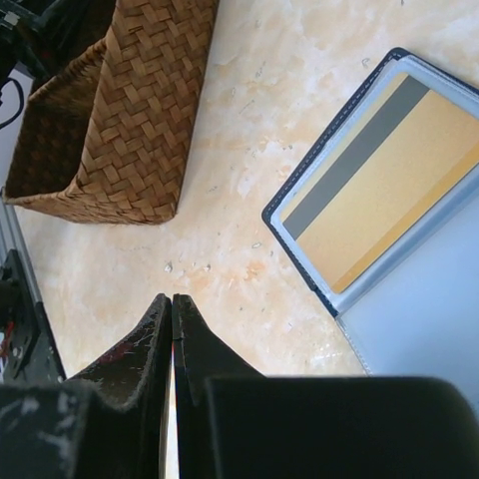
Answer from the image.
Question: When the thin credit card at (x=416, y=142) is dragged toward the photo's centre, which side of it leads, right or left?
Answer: left

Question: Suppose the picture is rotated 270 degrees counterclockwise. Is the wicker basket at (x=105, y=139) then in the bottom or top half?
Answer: top

